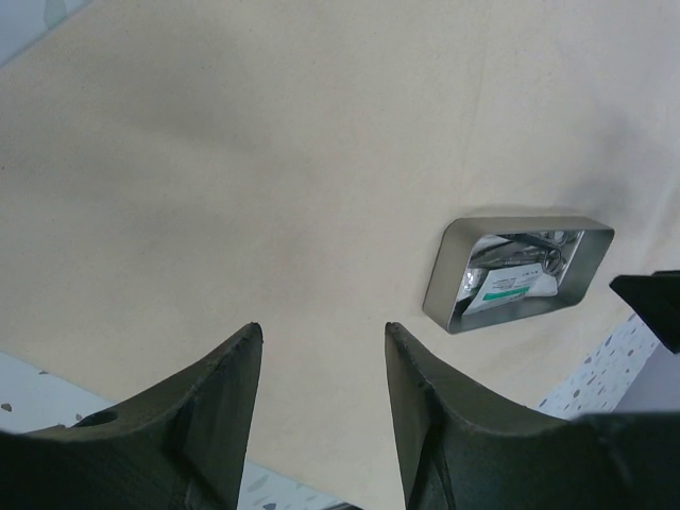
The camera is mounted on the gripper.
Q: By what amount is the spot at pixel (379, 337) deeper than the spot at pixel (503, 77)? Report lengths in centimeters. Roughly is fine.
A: It's 6 cm deeper.
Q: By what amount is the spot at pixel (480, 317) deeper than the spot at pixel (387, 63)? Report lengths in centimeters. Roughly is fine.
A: It's 14 cm deeper.
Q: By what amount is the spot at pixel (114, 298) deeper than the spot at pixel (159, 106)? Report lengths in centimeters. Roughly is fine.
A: It's 3 cm deeper.
